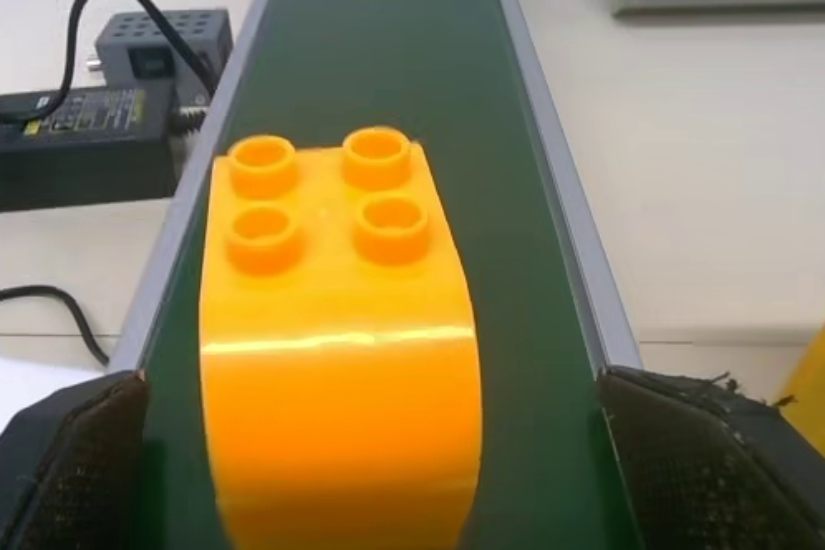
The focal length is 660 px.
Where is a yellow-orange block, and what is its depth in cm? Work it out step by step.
Pixel: (342, 353)
Opposite edges: (200, 356), (477, 337)
Size in pixels = √((477 - 200)² + (356 - 337)²) = 278 px
Real size ≈ 3.1 cm
Depth = focal length · real size / size in pixels = 660 · 3.1 / 278 = 7.4 cm
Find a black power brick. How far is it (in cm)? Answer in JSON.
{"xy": [72, 148], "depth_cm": 25.9}
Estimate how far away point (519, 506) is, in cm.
9.6
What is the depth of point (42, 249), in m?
0.258
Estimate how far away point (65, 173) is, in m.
0.265
